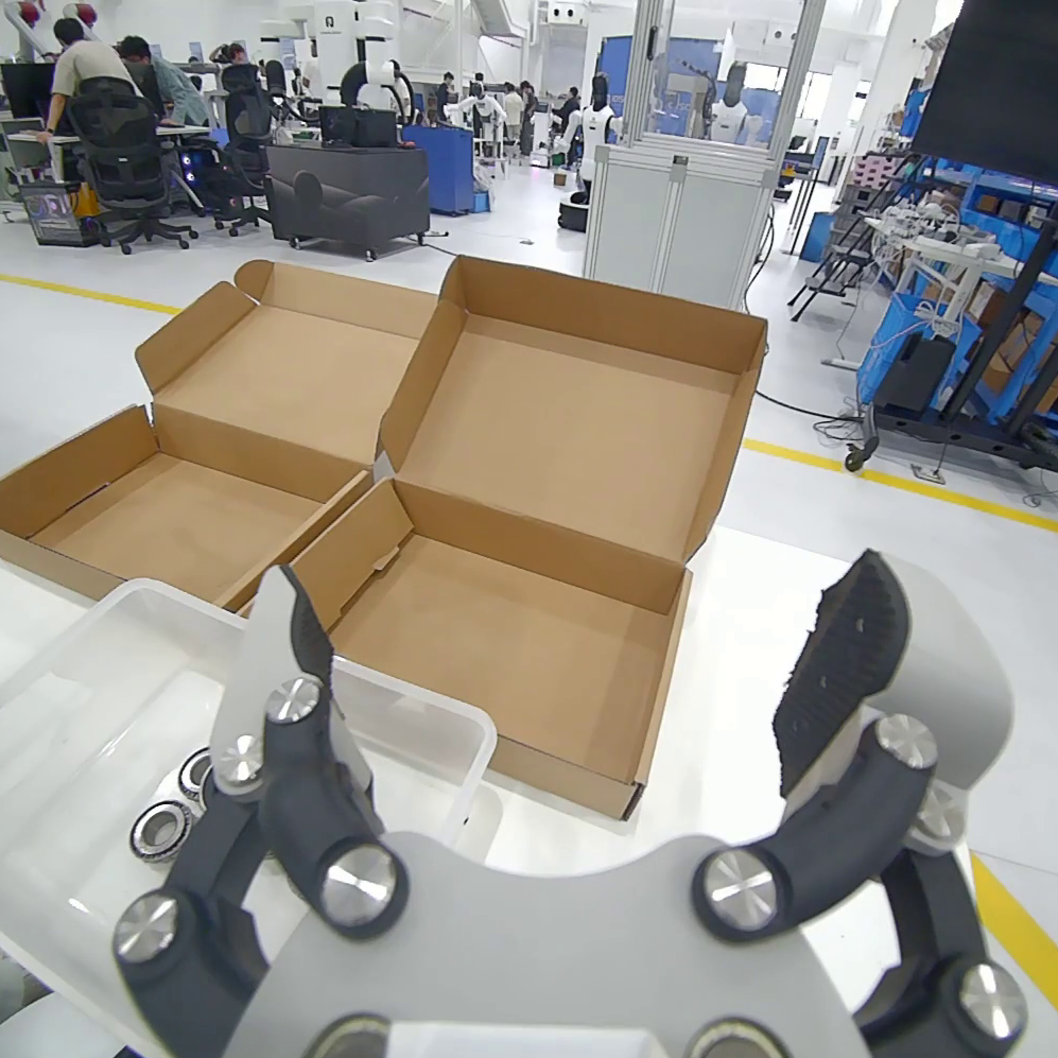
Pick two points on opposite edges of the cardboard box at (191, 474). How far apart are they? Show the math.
Physical size: about 46.7 cm
Edge pixels: (66, 585), (401, 290)
Apparent size = sqrt((401 - 66)^2 + (585 - 290)^2) = 446 px
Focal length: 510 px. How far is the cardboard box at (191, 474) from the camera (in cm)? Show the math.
Distance = focal length * physical size / apparent size = 510 * 46.7 / 446 = 53.4 cm
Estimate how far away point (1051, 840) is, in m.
0.879
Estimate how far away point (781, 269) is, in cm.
354.8
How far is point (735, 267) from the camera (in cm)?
203.3
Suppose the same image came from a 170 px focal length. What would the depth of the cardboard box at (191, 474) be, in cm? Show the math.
Distance = focal length * physical size / apparent size = 170 * 46.7 / 446 = 17.8 cm
